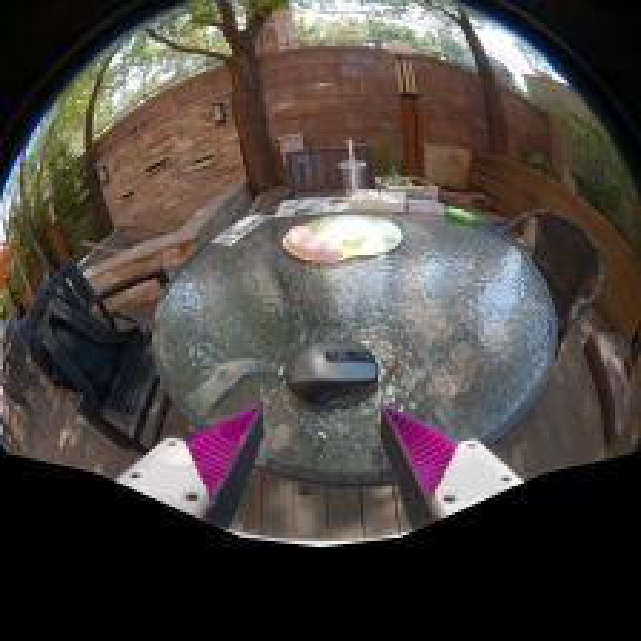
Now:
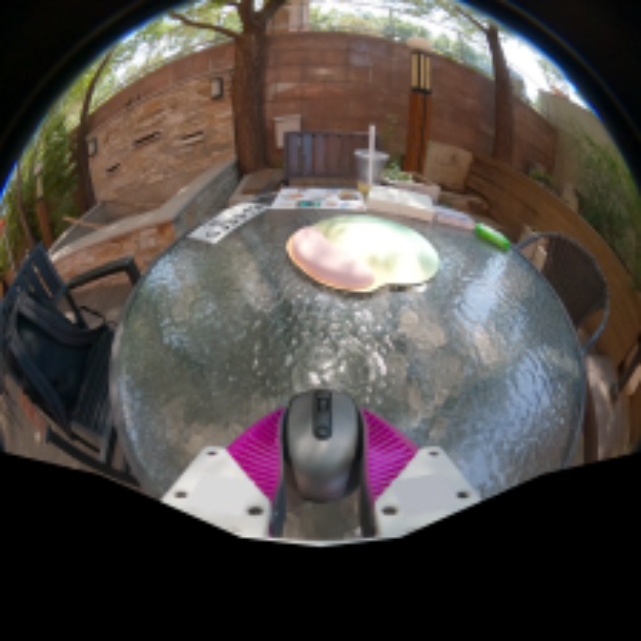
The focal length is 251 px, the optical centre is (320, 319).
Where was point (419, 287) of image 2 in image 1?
[382, 257]
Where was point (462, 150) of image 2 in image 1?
[460, 148]
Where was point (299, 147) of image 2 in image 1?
[300, 164]
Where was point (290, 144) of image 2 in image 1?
[292, 162]
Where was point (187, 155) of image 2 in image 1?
[200, 180]
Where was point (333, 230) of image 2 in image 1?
[319, 226]
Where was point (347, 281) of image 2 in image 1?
[322, 256]
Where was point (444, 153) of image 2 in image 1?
[444, 154]
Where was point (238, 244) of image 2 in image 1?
[249, 245]
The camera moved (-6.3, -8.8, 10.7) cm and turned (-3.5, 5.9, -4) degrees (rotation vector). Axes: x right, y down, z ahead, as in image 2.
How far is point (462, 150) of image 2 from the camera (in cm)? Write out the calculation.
In image 1: (460, 148)
Lens distortion: too large to triangulate
Estimated depth ≈ 246.7 cm
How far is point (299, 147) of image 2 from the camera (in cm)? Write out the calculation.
In image 1: (300, 164)
Lens distortion: too large to triangulate
Estimated depth ≈ 101.2 cm
